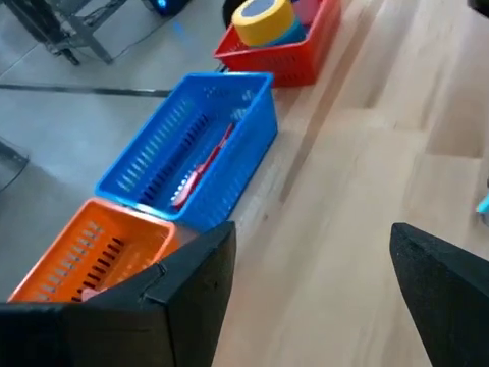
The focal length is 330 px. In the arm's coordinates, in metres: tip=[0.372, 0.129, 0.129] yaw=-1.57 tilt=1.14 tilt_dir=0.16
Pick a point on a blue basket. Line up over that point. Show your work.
Blue basket: at (214, 100)
Spot straight below the gripper: (371, 354)
Gap right in the image ≈ -0.111 m
Gap up in the image ≈ 0.244 m
Image right, in the arm's axes = (cos(yaw), sin(yaw)) = (cos(-1.57), sin(-1.57)) = (0.001, -1.000)
Image up, in the arm's axes = (-sin(yaw), cos(yaw)) = (1.000, 0.001)
Move = gap right × image right + gap up × image up = -0.111 × (0.001, -1.000) + 0.244 × (1.000, 0.001) = (0.244, 0.111) m
Goal = tip + move = (0.372, 0.129) + (0.244, 0.111) = (0.616, 0.240) m
Length of the move = √(0.244² + 0.111²) = 0.268 m
Lined up to begin with (within 0.02 m)? 0.268 ≥ 0.02, so no
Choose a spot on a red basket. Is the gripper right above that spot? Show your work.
Red basket: at (293, 60)
Spot straight below the gripper: (371, 354)
Gap right in the image ≈ -0.020 m
Gap up in the image ≈ 0.255 m
Image right, in the arm's axes = (cos(yaw), sin(yaw)) = (cos(-1.57), sin(-1.57)) = (0.001, -1.000)
Image up, in the arm's axes = (-sin(yaw), cos(yaw)) = (1.000, 0.001)
Move = gap right × image right + gap up × image up = -0.020 × (0.001, -1.000) + 0.255 × (1.000, 0.001) = (0.255, 0.020) m
Goal = tip + move = (0.372, 0.129) + (0.255, 0.020) = (0.627, 0.149) m
Length of the move = √(0.255² + 0.020²) = 0.256 m
Lined up (within 0.02 m)? 0.256 ≥ 0.02, so no
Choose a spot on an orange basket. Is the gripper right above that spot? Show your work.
Orange basket: at (112, 241)
Spot straight below the gripper: (371, 354)
Gap right in the image ≈ -0.205 m
Gap up in the image ≈ 0.106 m
Image right, in the arm's axes = (cos(yaw), sin(yaw)) = (cos(-1.57), sin(-1.57)) = (0.001, -1.000)
Image up, in the arm's axes = (-sin(yaw), cos(yaw)) = (1.000, 0.001)
Move = gap right × image right + gap up × image up = -0.205 × (0.001, -1.000) + 0.106 × (1.000, 0.001) = (0.106, 0.205) m
Goal = tip + move = (0.372, 0.129) + (0.106, 0.205) = (0.478, 0.334) m
Length of the move = √(0.106² + 0.205²) = 0.231 m
Lined up (within 0.02 m)? 0.231 ≥ 0.02, so no
